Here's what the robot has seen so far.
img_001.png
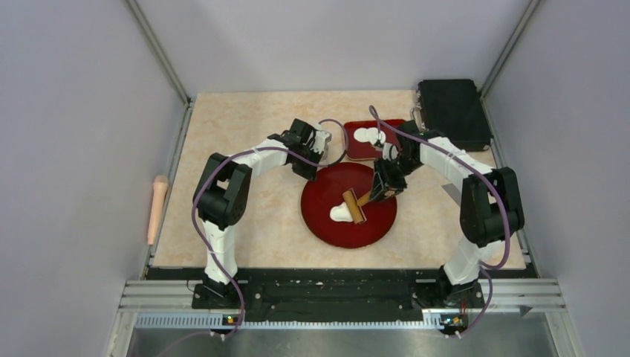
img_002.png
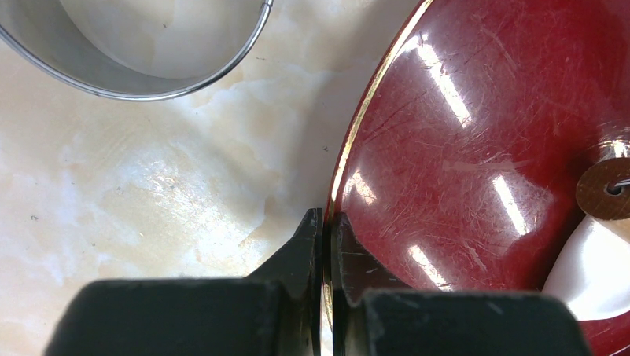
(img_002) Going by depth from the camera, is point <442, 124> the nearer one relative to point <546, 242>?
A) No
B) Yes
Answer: B
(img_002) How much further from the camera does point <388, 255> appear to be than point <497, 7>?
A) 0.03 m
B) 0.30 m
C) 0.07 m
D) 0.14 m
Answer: A
